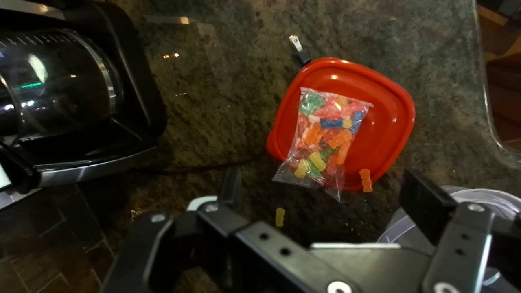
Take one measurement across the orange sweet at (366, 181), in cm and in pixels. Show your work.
True size ≈ 3.0 cm
Edge pixels: (364, 168), (368, 192)
Size in pixels = √((368 - 364)² + (192 - 168)²) = 24 px
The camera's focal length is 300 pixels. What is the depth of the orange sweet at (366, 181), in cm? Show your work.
Distance = focal length × true size / size in pixels = 300 × 3.0 / 24 = 37.5 cm
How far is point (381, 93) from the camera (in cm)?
35.1
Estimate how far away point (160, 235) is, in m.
0.10
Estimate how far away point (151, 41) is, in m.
0.42
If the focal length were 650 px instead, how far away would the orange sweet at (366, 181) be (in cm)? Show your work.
Distance = focal length × true size / size in pixels = 650 × 3.0 / 24 = 81.2 cm
